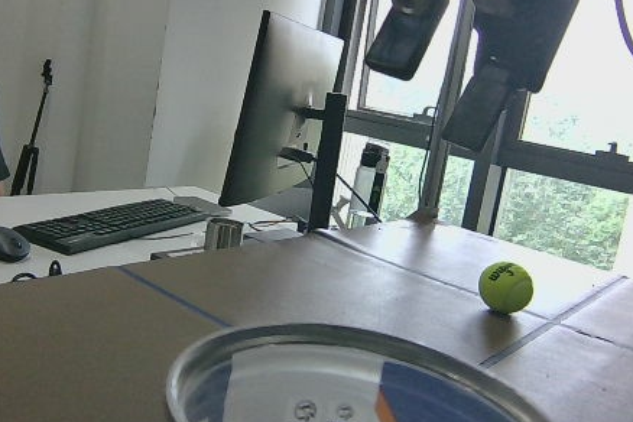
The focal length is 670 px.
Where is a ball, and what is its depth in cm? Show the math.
Pixel: (505, 285)
Endpoints: (479, 287), (532, 287)
Span in pixels = 532 − 479 = 53 px
Real span ≈ 6.5 cm
Depth = focal length × real span ÷ span in pixels = 670 × 6.5 ÷ 53 = 82.2 cm
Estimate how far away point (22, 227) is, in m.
1.199
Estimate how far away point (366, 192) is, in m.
1.429
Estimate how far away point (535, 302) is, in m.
0.943
